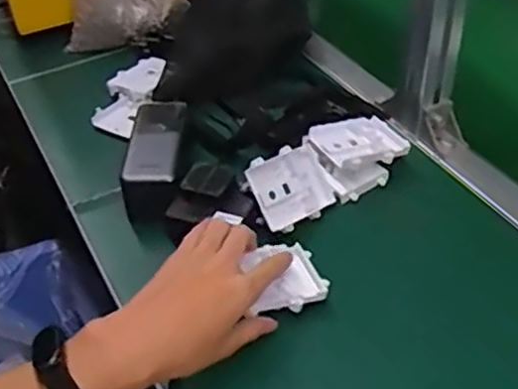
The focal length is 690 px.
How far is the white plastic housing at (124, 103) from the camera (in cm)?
81.0
